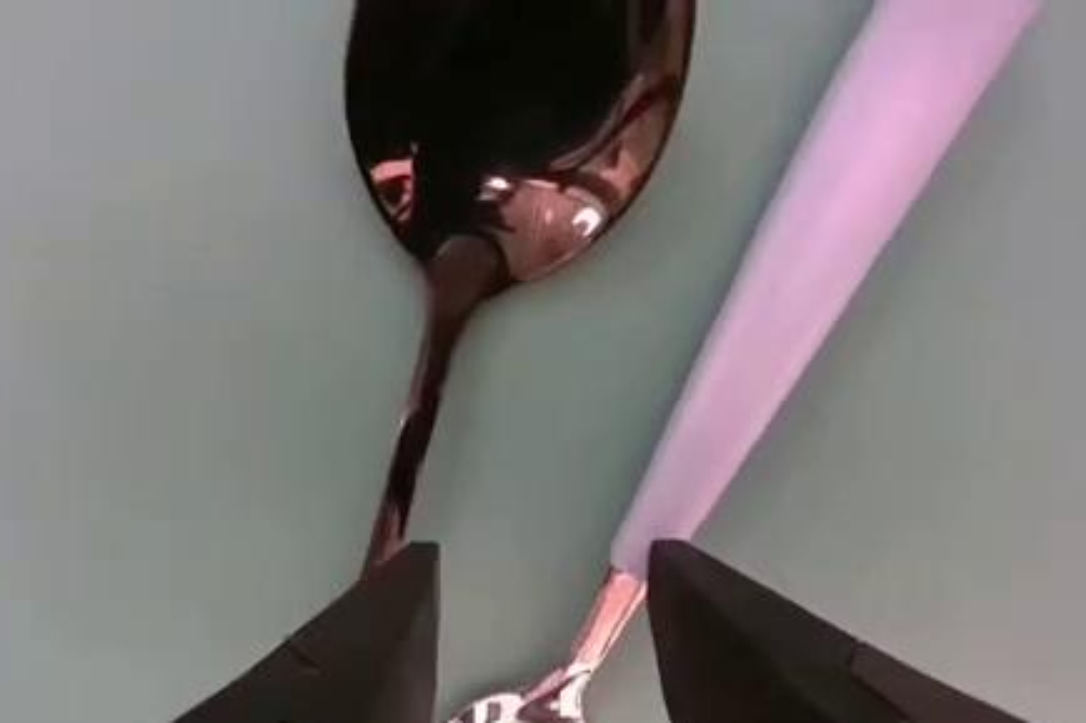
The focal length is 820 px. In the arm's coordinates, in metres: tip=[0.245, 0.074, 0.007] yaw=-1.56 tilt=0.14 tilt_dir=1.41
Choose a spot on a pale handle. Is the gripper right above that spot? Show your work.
Pale handle: at (927, 53)
Spot straight below the gripper: (568, 549)
Error right in the image ≈ 0.038 m
Error up in the image ≈ 0.066 m
Image right, in the arm's axes = (cos(yaw), sin(yaw)) = (cos(-1.56), sin(-1.56)) = (0.011, -1.000)
Image up, in the arm's axes = (-sin(yaw), cos(yaw)) = (1.000, 0.011)
Move = error right · image right + error up · image up = 0.038 · (0.011, -1.000) + 0.066 · (1.000, 0.011) = (0.066, -0.037) m
Goal = tip + move = (0.245, 0.074) + (0.066, -0.037) = (0.311, 0.037) m
Length of the move = √(0.066² + (-0.037)²) = 0.076 m
Lined up (within 0.02 m)? 0.076 ≥ 0.02, so no
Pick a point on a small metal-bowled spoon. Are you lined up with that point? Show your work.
Small metal-bowled spoon: at (509, 91)
Spot straight below the gripper: (568, 549)
Error right in the image ≈ -0.009 m
Error up in the image ≈ 0.062 m
Image right, in the arm's axes = (cos(yaw), sin(yaw)) = (cos(-1.56), sin(-1.56)) = (0.011, -1.000)
Image up, in the arm's axes = (-sin(yaw), cos(yaw)) = (1.000, 0.011)
Move = error right · image right + error up · image up = -0.009 · (0.011, -1.000) + 0.062 · (1.000, 0.011) = (0.062, 0.010) m
Goal = tip + move = (0.245, 0.074) + (0.062, 0.010) = (0.307, 0.084) m
Length of the move = √(0.062² + 0.010²) = 0.063 m
Lined up (within 0.02 m)? 0.063 ≥ 0.02, so no
